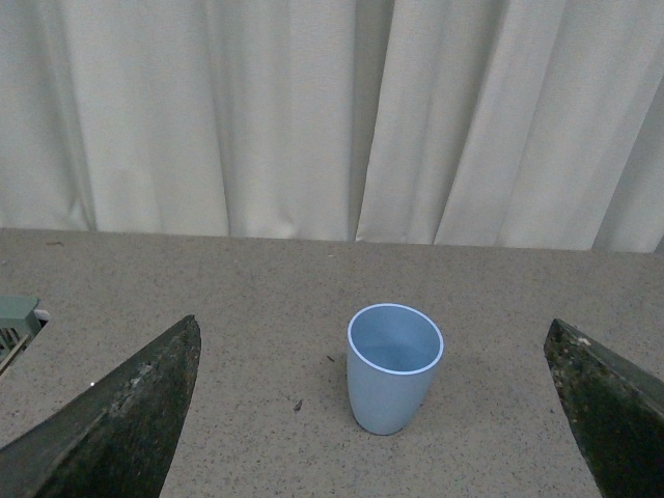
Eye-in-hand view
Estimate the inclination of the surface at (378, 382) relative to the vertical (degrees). 7 deg
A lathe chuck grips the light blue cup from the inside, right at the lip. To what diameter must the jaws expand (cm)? 7 cm
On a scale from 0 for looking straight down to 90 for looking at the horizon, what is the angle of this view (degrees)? 57 deg
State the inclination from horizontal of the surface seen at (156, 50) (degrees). 88 deg
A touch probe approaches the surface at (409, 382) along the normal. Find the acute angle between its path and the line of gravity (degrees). 83 deg
